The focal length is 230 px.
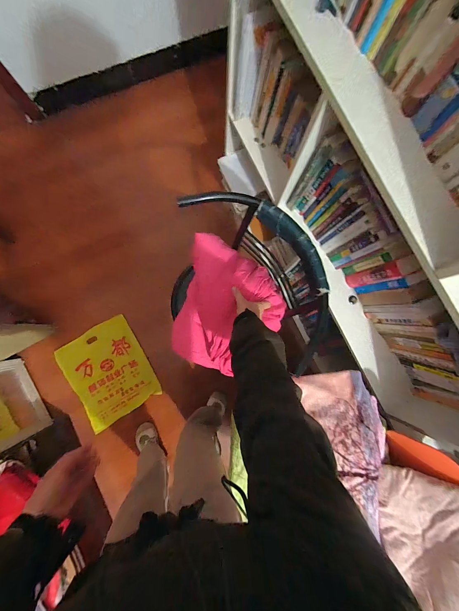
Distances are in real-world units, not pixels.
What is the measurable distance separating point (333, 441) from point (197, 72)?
187.6cm

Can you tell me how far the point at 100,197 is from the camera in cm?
148.9

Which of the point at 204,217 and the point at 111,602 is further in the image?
the point at 204,217

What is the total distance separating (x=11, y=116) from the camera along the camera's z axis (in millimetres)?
1240

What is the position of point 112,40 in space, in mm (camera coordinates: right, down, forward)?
(-579, -1318, 1159)

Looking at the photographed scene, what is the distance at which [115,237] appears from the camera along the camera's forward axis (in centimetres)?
156.1

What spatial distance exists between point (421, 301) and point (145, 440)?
3.980ft

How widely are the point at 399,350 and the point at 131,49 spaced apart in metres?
1.853

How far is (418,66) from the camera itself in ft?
1.236

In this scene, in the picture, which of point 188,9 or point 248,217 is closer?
point 248,217

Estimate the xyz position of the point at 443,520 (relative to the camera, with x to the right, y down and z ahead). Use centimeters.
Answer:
(47.4, 47.8, 51.7)

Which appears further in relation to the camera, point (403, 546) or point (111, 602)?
point (403, 546)

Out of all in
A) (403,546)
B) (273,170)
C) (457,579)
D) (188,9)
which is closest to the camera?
(457,579)

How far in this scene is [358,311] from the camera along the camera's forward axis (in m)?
0.769

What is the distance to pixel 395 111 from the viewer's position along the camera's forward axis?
0.431 m

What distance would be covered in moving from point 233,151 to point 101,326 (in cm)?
104.1

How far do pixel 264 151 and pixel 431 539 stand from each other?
3.896 ft

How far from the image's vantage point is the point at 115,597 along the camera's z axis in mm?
333

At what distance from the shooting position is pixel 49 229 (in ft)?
4.775

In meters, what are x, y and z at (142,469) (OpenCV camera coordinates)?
(-0.376, 0.711, 1.011)

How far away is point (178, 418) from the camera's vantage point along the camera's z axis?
1.201 meters

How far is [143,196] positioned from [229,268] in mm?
1139

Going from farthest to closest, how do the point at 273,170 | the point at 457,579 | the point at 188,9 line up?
the point at 188,9
the point at 273,170
the point at 457,579
